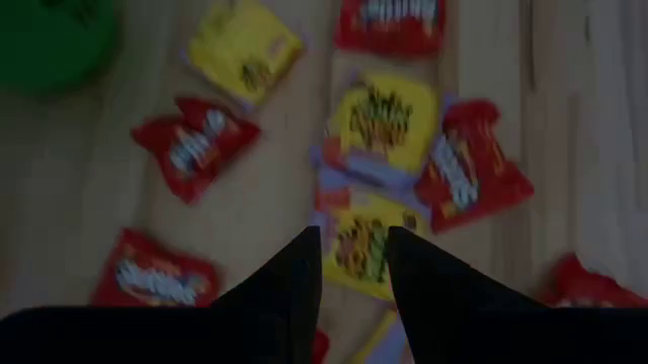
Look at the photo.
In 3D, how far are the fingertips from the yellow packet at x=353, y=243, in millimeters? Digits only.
100
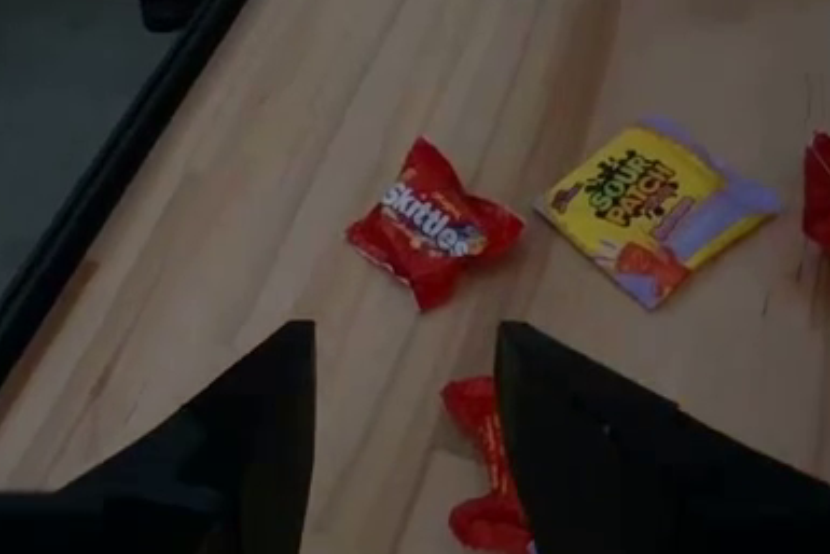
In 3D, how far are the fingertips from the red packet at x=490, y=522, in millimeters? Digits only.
176
